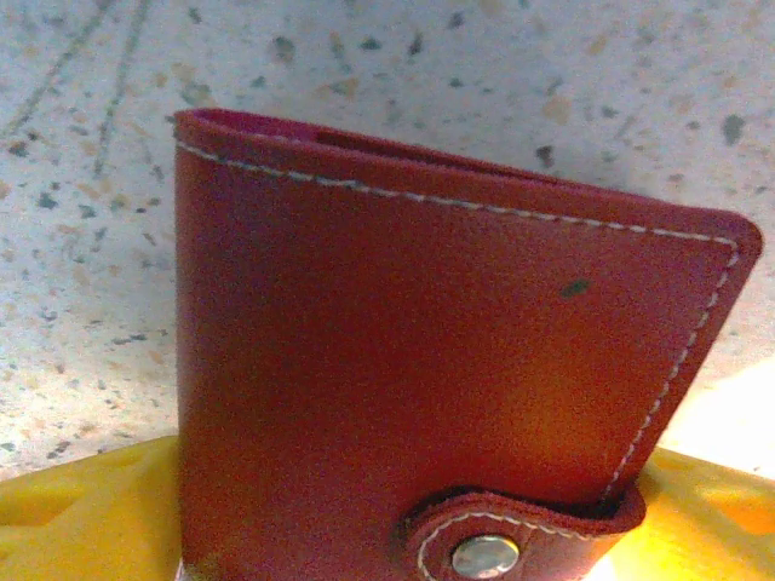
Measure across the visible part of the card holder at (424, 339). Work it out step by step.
True span ≈ 6.7 cm
Edge pixels: (178, 344), (711, 344)
Span in pixels = 711 - 178 = 533 px
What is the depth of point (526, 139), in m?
0.071
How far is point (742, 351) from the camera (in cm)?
8.8
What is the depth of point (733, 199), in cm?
7.5
